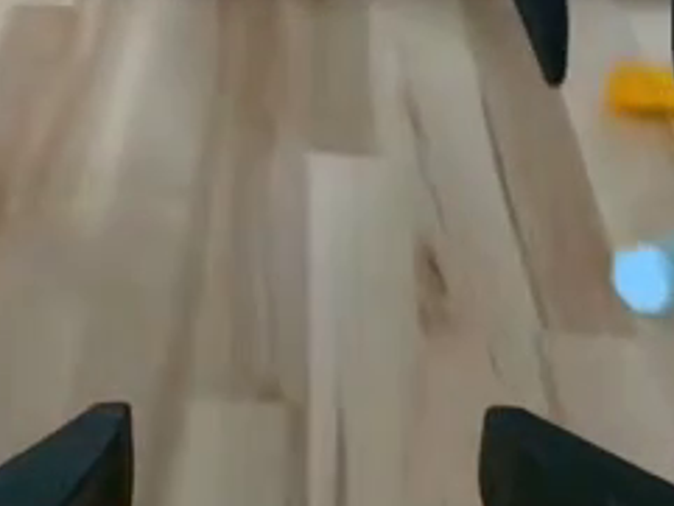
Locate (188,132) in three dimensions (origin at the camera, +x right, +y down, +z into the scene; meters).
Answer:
(-0.072, -0.058, 0.434)

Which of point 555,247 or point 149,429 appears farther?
point 555,247

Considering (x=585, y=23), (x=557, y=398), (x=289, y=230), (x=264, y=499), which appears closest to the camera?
(x=264, y=499)

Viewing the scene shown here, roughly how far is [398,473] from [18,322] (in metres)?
0.155

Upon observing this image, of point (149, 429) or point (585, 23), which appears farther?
point (585, 23)

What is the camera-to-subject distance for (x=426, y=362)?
1.156 feet

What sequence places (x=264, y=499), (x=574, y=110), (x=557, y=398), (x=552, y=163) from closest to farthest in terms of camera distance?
1. (x=264, y=499)
2. (x=557, y=398)
3. (x=552, y=163)
4. (x=574, y=110)

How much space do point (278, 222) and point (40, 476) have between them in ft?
1.048

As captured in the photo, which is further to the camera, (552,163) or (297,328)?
(552,163)

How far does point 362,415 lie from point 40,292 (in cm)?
13.6

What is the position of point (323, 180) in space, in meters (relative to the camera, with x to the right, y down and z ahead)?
(-0.008, -0.033, 0.420)

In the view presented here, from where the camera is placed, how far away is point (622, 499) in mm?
82

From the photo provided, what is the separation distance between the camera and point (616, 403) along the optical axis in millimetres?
350

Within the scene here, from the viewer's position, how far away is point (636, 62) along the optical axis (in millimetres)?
522

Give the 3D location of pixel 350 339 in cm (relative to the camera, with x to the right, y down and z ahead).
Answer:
(0.4, 3.4, 35.5)

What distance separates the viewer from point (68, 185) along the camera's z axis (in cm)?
39.7

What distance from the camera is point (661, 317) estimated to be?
1.263 feet

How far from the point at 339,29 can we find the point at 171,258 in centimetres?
20.1

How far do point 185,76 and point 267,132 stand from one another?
2.36 inches

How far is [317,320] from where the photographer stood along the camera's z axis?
36.0cm

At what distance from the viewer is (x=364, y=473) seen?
314 mm

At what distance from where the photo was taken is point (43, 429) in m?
0.309

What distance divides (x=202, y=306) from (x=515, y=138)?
0.621ft
